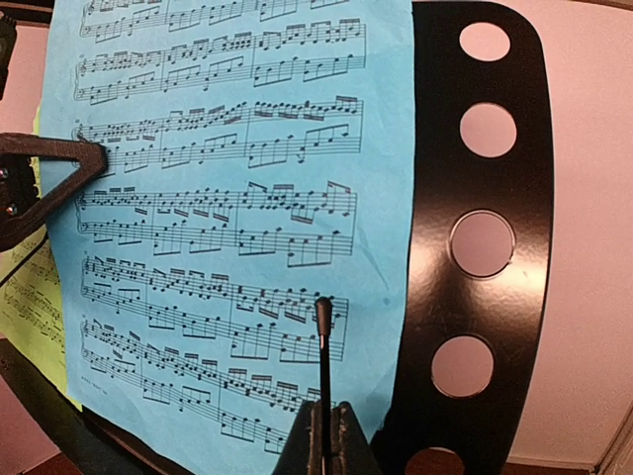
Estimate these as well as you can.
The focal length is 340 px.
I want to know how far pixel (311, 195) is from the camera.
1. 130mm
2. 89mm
1
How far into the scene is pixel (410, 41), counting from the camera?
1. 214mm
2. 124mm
2
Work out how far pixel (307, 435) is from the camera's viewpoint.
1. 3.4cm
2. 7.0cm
2
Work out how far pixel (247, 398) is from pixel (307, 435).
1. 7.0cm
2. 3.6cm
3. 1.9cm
1
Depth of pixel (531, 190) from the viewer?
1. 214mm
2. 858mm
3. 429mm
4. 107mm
4
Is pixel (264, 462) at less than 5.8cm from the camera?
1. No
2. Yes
1
